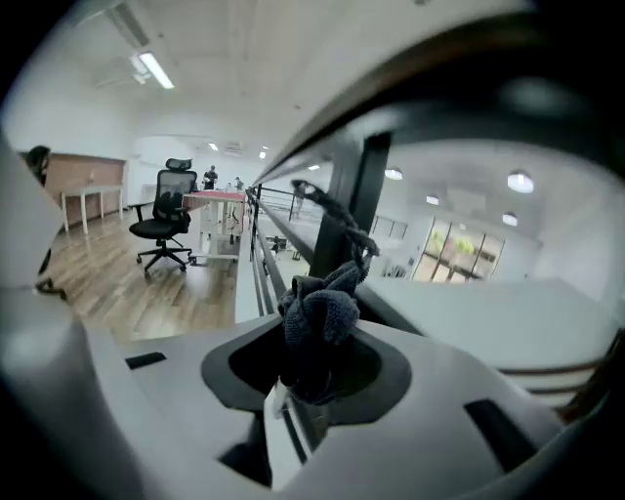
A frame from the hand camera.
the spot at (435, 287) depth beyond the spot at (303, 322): 41.9 inches
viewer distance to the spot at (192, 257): 54.3 inches
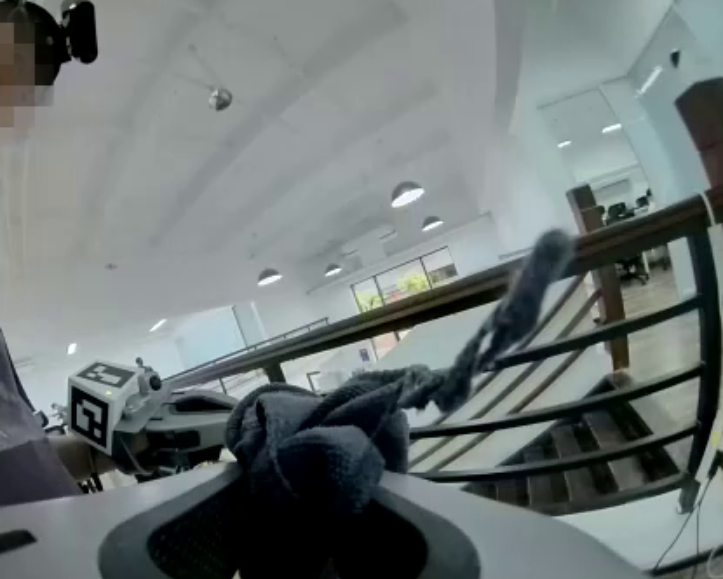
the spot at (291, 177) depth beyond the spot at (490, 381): 82.4 inches
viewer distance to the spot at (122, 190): 96.9 inches
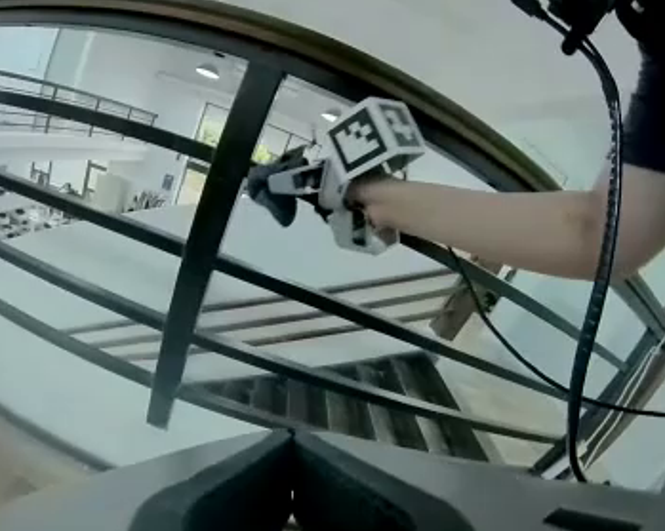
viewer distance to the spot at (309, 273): 79.0 inches
